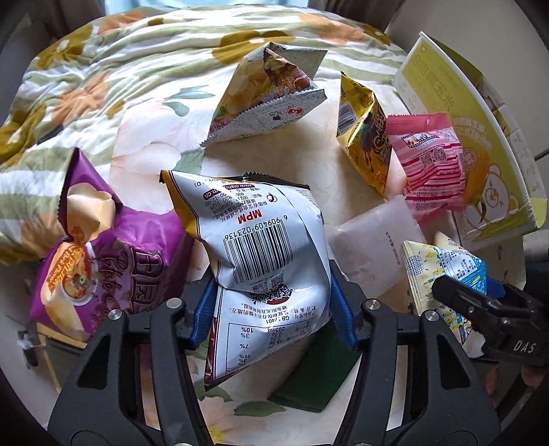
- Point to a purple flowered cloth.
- not in the image
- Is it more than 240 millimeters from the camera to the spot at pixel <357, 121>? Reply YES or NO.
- NO
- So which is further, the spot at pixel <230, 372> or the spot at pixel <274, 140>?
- the spot at pixel <274, 140>
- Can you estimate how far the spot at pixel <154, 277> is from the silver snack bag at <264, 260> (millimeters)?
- 68 millimeters
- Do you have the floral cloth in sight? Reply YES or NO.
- YES
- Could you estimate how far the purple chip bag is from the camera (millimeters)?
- 80 millimeters
